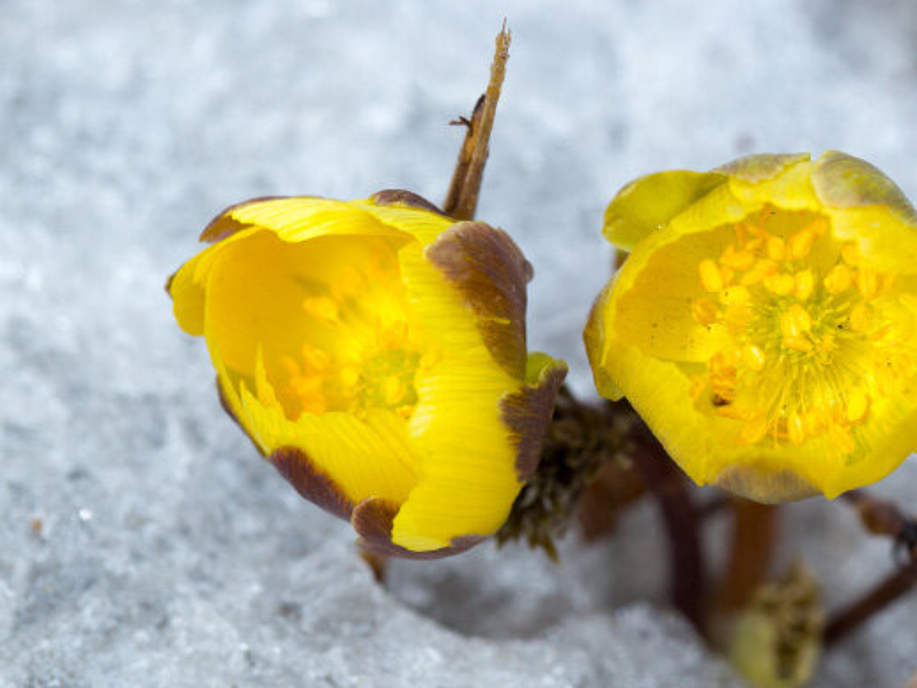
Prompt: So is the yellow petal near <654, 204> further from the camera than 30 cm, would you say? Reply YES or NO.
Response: NO

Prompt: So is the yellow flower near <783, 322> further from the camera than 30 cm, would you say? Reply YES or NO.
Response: NO

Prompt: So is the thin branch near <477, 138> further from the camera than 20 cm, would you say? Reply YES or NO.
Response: NO

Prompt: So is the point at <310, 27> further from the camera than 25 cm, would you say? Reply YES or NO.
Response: NO

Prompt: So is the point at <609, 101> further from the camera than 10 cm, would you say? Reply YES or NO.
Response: YES

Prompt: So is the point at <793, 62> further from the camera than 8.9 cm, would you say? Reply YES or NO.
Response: YES

